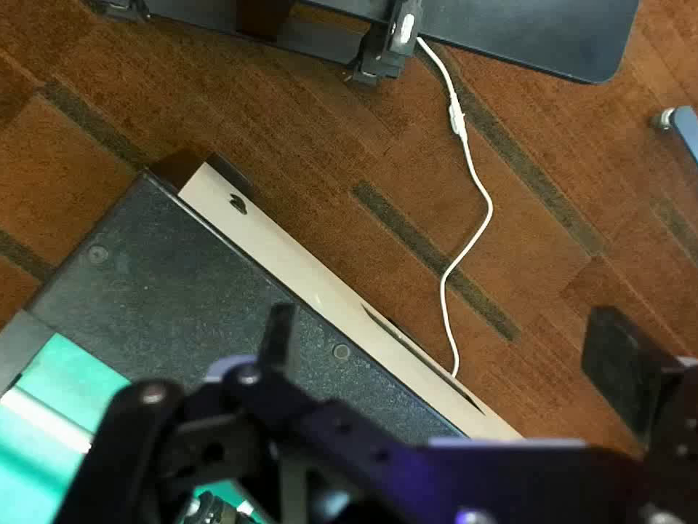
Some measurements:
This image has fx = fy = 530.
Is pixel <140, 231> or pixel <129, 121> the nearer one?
pixel <140, 231>

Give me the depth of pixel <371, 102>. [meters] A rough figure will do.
1.3m

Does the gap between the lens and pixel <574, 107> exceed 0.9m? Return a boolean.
true

